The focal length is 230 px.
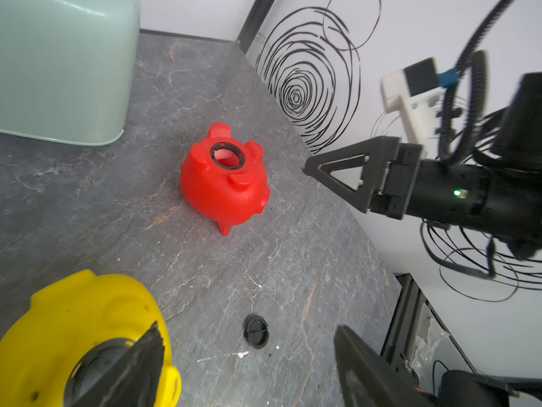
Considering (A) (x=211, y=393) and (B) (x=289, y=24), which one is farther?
(B) (x=289, y=24)

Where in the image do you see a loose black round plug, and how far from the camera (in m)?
[255,331], 0.298 m

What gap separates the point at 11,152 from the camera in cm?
21.6

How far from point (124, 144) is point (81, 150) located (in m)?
0.052

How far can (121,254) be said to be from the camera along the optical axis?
0.242 m

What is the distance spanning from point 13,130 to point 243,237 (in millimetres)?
290

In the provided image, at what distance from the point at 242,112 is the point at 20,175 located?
0.374 meters

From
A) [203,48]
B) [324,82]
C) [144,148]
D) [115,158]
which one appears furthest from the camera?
[324,82]

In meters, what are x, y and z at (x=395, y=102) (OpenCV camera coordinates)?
(0.126, -0.097, 0.250)

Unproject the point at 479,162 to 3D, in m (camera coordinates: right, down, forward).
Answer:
(0.191, -0.035, 0.233)

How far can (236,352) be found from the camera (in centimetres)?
27.6

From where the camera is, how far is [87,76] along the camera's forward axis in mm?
190

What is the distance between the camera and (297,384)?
1.005 feet

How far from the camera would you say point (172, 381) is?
151 mm

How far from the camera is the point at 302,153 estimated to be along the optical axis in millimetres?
561

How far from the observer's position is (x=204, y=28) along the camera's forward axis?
1.757ft

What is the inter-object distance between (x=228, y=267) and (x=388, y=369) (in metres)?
0.266

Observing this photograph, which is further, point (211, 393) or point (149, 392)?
point (211, 393)
